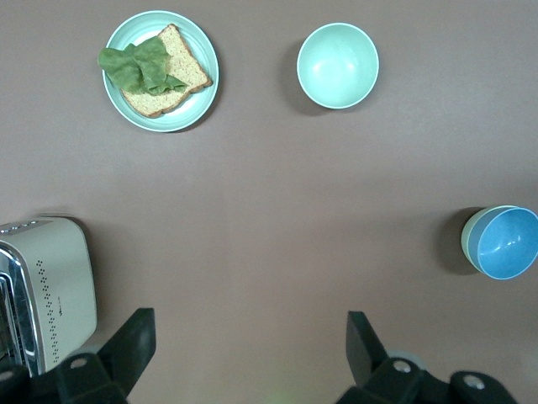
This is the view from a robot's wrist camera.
distance from the plate at (143, 25) to the bowl at (337, 59) is roughly thirteen inches
The span of the bowl at (337, 59) from edge to edge is five inches.
By my estimate, the bowl at (337, 59) is twenty-two inches from the camera.
